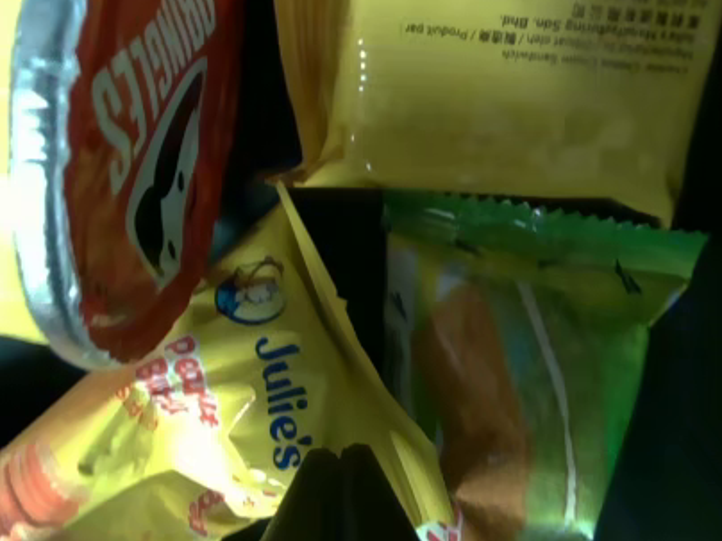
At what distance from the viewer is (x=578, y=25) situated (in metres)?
0.084

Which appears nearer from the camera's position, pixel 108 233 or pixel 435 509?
pixel 108 233

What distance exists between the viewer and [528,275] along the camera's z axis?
105 mm

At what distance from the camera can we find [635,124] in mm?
91

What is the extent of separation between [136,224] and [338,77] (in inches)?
1.55

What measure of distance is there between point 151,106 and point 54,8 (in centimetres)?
2.0

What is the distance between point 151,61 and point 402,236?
5.6cm

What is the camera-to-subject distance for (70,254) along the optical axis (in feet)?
0.175

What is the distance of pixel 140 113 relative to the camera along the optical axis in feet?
0.205

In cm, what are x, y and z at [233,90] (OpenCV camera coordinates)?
(-2.2, -3.2, 10.1)

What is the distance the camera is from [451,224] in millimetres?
106

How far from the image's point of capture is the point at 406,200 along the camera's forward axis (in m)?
0.104

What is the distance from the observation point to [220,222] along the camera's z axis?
11.3 cm

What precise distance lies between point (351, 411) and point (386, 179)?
0.129 feet

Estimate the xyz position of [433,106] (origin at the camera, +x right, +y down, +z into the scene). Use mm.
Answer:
(11, -25, 89)

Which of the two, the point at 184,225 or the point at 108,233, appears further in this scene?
the point at 184,225

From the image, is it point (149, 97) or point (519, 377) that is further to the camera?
point (519, 377)

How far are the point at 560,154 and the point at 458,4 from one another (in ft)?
0.091

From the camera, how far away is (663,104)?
3.54 inches

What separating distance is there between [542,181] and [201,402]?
0.066 metres

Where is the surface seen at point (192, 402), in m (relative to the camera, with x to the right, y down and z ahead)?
(-0.028, 0.022, 0.093)
